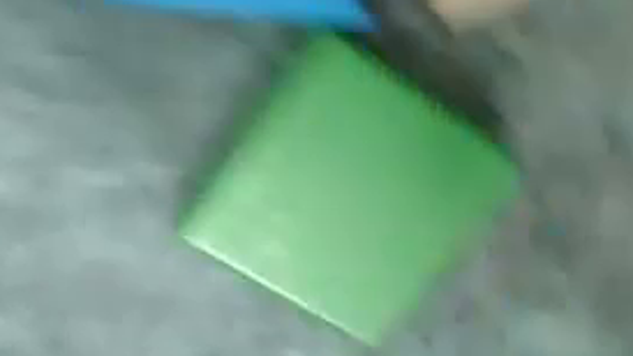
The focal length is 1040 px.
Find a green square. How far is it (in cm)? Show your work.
Location: (356, 186)
Edges: (249, 126), (447, 267)
Size in the image = √((447 − 249)² + (267 − 126)²) = 243 px
True size ≈ 3.9 cm
Distance from the camera = focal length × true size / size in the image = 1040 × 3.9 / 243 = 16.7 cm
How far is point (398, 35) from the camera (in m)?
0.148
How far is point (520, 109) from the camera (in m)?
0.154
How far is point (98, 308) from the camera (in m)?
0.162
